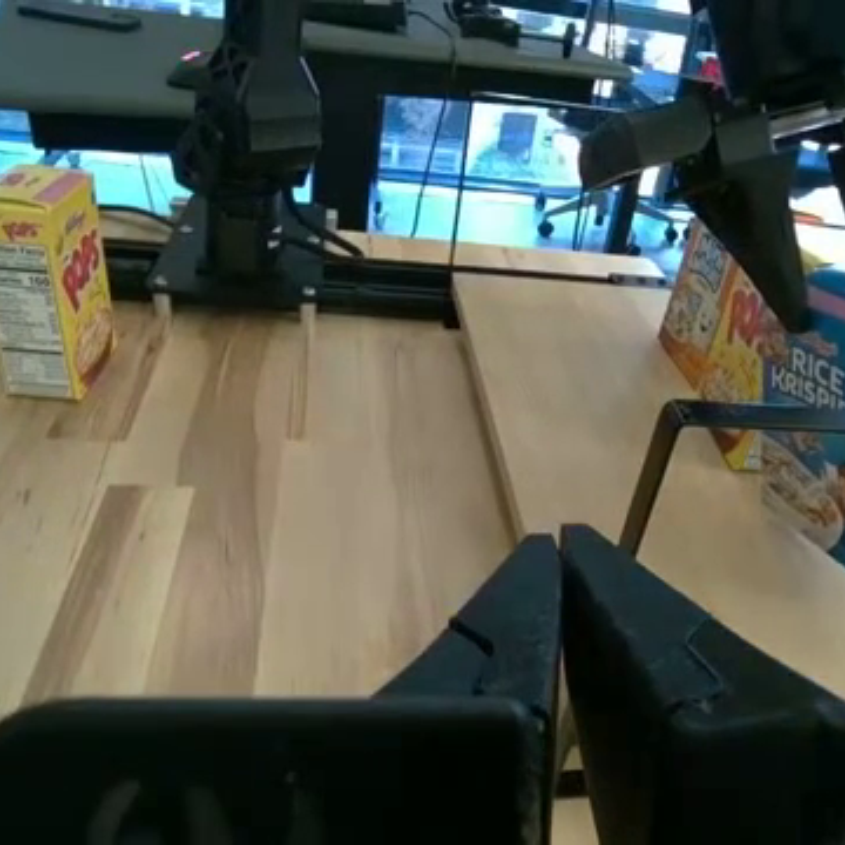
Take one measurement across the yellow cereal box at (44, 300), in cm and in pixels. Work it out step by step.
Real span ≈ 13.4 cm
Endpoints: (24, 166), (59, 398)
Apparent span = √((59 − 24)² + (398 − 166)²) = 235 px
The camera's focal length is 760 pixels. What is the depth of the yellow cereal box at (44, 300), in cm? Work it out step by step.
Distance from the camera = focal length × real span / apparent span = 760 × 13.4 / 235 = 43.3 cm
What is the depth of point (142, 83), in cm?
88.2
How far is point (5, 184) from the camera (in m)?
0.417
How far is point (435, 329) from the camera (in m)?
0.617
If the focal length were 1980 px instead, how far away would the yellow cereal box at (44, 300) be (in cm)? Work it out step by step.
Distance from the camera = focal length × real span / apparent span = 1980 × 13.4 / 235 = 112.9 cm
